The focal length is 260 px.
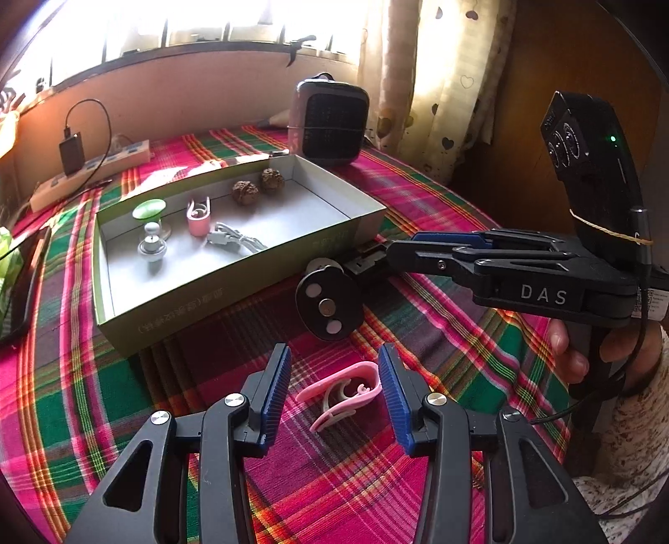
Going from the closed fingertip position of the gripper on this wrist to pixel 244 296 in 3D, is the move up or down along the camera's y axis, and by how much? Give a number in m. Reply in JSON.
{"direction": "up", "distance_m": 0.027}

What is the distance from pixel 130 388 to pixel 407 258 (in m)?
0.187

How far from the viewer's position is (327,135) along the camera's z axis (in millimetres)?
319

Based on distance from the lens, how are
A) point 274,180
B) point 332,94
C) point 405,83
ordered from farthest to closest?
point 405,83 → point 332,94 → point 274,180

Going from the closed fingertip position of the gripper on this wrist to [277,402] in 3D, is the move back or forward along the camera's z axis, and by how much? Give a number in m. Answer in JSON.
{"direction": "back", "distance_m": 0.045}

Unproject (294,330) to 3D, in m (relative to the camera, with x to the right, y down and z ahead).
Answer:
(-0.026, 0.030, 0.165)

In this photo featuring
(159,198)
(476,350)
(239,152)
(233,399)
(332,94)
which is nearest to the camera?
(233,399)

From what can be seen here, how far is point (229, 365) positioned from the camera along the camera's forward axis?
5.46 inches

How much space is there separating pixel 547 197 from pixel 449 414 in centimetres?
103.8

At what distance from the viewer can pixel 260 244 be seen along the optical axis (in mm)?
197

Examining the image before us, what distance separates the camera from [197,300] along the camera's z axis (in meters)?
0.141

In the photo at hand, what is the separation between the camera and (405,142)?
79.0 cm

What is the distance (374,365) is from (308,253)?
0.093m

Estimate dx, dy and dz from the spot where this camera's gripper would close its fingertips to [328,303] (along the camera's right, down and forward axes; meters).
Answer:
(-0.004, -0.024, 0.023)

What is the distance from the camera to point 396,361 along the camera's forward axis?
0.100 m

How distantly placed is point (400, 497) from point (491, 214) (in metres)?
1.075

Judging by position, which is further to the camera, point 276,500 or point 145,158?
point 145,158

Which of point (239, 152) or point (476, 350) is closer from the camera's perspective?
point (476, 350)

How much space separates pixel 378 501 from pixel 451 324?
0.145m

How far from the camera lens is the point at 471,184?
2.960ft

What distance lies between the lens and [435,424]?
68mm

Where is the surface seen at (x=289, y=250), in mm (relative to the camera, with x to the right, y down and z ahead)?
(-30, -23, 172)

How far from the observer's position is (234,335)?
0.501 feet

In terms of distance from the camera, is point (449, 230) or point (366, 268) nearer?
point (366, 268)

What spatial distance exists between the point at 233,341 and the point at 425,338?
0.134 meters

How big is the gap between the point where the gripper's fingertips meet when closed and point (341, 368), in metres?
0.027

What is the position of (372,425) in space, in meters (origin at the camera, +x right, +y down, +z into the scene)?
(0.021, 0.080, 0.130)
